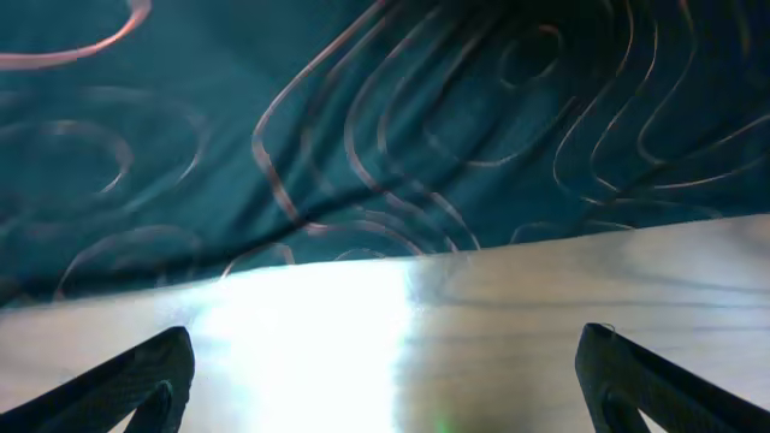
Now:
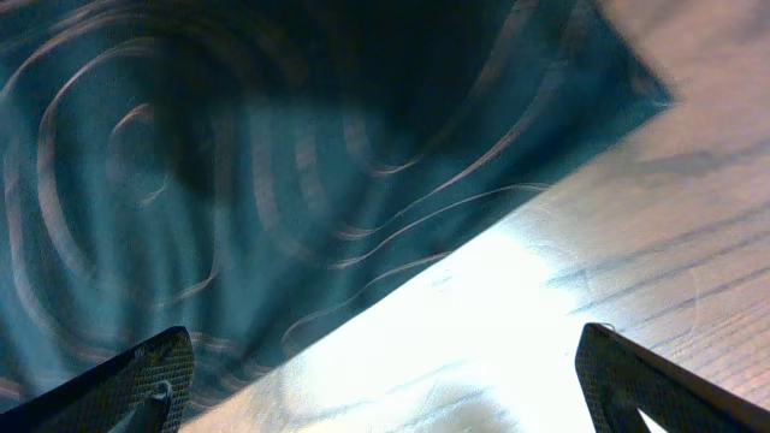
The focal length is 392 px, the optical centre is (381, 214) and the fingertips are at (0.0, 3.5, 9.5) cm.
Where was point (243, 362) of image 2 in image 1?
[469, 234]
